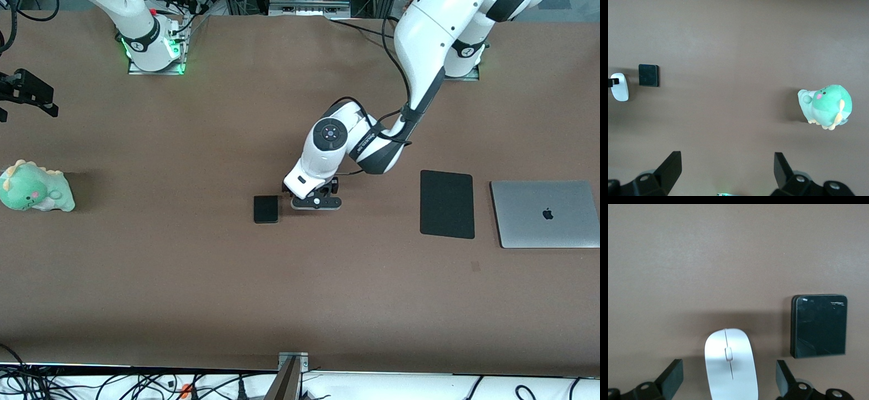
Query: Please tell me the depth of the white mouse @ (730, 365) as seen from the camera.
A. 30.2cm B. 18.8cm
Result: B
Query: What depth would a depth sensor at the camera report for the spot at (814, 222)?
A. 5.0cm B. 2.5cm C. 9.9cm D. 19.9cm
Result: D
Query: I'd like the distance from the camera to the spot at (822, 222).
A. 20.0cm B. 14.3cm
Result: A
